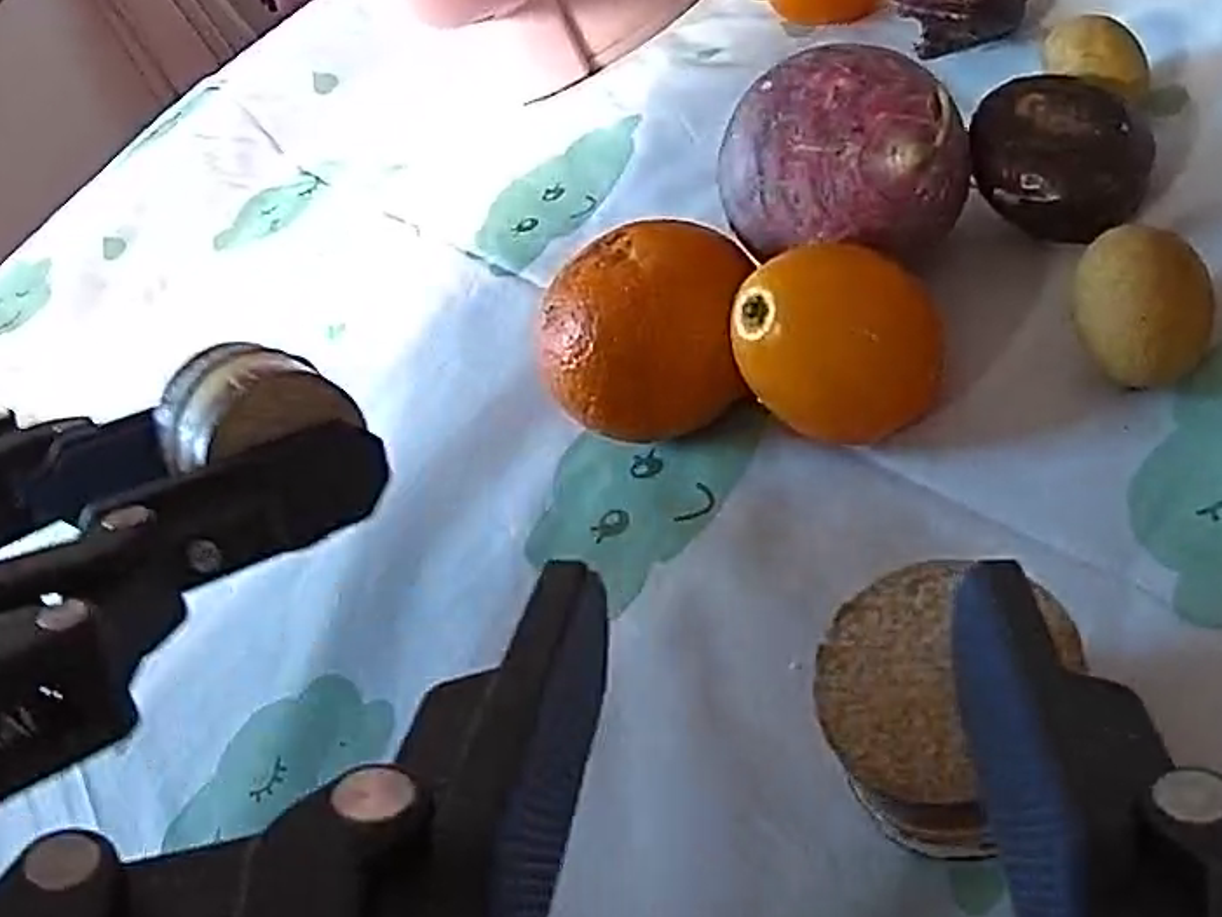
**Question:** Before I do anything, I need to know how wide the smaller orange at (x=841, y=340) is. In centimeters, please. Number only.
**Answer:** 3.7

